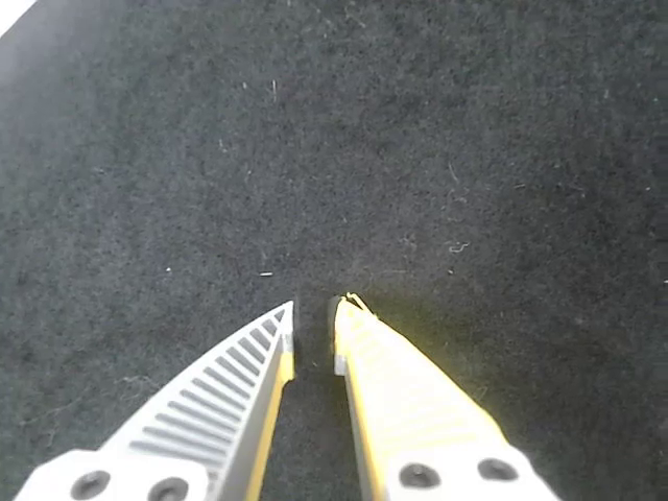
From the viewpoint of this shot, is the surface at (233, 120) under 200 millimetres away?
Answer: Yes
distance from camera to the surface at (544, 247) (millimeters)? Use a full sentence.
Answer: The distance between the camera and the surface at (544, 247) comes out to 134 millimetres.
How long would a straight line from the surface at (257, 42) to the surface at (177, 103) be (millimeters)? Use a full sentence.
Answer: The direct distance between the surface at (257, 42) and the surface at (177, 103) works out to 27 millimetres.
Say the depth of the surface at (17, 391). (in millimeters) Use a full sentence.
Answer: Measured from the camera, the surface at (17, 391) is 136 millimetres away.
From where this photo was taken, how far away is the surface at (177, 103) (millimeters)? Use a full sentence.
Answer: The range from the camera to the surface at (177, 103) is 129 millimetres.
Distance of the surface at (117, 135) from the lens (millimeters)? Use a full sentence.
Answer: From the lens, the surface at (117, 135) is about 129 millimetres away.
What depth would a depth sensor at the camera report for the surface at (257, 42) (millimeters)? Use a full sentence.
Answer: In camera coordinates, the surface at (257, 42) has a depth of 127 millimetres.
